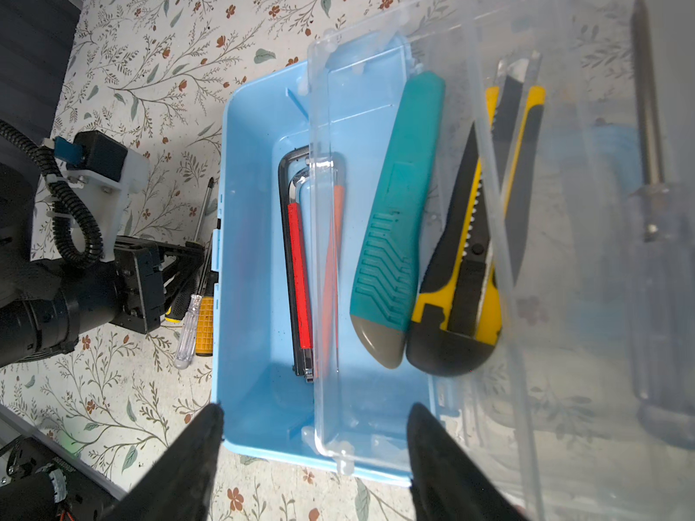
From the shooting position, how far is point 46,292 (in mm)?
160

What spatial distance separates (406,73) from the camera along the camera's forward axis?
0.627ft

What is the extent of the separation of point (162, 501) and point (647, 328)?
14.2cm

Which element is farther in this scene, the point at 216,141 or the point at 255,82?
the point at 216,141

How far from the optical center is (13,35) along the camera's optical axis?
44.5 cm

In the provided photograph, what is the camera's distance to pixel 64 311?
0.589ft

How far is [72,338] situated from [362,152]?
10.56 inches

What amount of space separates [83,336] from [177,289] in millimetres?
217

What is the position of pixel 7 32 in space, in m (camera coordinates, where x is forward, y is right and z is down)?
(0.437, -0.597, -0.376)

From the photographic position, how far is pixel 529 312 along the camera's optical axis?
21.7cm

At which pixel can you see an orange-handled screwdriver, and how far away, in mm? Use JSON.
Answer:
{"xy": [205, 324], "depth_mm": 276}

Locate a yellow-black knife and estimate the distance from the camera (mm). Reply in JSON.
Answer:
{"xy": [472, 252], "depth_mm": 148}

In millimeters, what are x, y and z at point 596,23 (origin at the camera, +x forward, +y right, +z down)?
(230, 178, -161)

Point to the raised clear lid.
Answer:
[589,226]

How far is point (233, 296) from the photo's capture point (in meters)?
0.227

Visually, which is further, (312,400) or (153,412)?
(153,412)

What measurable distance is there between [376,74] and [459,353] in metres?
0.191

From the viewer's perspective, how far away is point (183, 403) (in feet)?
0.973

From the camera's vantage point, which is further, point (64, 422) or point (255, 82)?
point (64, 422)

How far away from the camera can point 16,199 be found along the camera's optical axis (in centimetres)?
13.2
